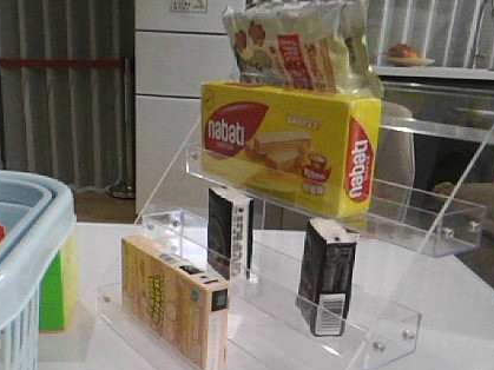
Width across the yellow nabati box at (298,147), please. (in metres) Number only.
0.094
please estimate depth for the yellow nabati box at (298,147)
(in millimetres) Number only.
486
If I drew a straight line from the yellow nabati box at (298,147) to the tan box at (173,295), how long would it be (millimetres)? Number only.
167
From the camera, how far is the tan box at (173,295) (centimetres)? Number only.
51.9
